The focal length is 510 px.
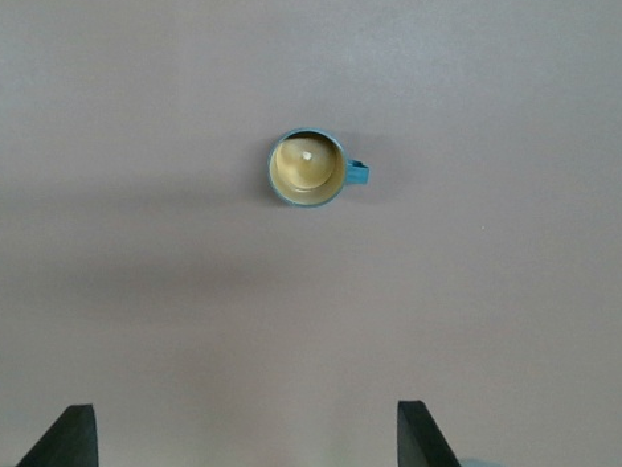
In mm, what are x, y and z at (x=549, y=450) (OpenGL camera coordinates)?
(324, -295, -716)

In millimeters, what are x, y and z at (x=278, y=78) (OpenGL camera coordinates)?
(-39, 182, -598)

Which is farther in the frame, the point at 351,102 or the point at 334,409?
the point at 334,409

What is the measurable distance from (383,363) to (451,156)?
0.920ft

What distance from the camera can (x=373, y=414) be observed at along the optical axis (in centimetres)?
70.3

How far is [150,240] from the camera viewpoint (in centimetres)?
64.3

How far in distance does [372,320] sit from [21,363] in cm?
48.3

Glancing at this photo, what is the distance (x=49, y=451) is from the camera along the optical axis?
120 mm

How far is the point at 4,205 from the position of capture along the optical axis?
631 millimetres

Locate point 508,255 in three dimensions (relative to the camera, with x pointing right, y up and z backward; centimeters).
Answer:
(24.5, -2.8, -65.1)

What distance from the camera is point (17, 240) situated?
64.2 centimetres

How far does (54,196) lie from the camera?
24.75 inches

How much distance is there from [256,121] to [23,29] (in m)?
0.297

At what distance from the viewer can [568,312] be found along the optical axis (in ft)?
2.194

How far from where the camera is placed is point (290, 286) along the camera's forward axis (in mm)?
659

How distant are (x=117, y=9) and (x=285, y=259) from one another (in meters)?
0.359

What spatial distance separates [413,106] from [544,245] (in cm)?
23.8

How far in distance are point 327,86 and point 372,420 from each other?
1.454 ft

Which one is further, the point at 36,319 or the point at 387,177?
the point at 36,319

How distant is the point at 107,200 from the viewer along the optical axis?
630 mm

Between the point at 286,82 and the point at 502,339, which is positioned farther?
the point at 502,339
